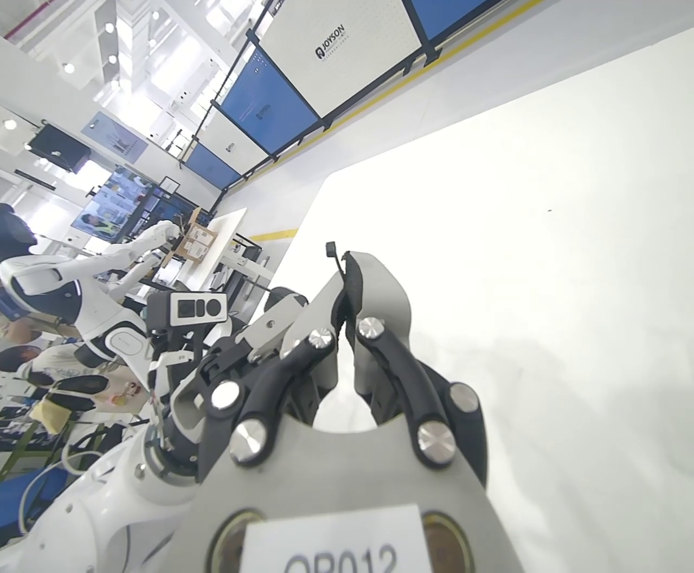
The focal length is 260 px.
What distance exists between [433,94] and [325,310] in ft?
7.02

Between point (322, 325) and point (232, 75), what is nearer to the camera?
point (322, 325)

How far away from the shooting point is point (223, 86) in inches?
116.46

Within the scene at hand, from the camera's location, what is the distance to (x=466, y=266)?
1.001 ft

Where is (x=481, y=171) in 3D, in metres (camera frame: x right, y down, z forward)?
(0.192, -0.148, 0.356)

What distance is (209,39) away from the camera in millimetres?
3840

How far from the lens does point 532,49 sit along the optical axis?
129.2 centimetres

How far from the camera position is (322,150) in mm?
2616

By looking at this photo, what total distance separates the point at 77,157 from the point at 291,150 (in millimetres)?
3579

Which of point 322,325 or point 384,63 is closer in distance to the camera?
point 322,325

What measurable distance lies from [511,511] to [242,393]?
24.3cm

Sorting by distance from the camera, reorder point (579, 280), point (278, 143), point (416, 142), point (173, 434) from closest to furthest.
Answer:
point (173, 434) → point (579, 280) → point (416, 142) → point (278, 143)

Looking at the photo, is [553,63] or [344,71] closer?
[553,63]

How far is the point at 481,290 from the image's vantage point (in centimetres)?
27.9

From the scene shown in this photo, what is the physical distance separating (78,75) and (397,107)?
5445mm

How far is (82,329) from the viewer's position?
4.104 ft

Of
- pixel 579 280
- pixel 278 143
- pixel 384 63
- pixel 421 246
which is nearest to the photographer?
pixel 579 280

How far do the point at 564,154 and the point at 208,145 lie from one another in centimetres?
486.4

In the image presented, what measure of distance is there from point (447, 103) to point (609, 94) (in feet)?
5.26

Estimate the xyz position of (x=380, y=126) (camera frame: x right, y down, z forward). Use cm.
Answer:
(25.3, -121.2, 201.1)

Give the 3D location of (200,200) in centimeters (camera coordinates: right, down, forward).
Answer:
(-294.4, -144.2, 475.7)

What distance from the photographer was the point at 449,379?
0.26 m

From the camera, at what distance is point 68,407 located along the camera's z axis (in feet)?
6.40
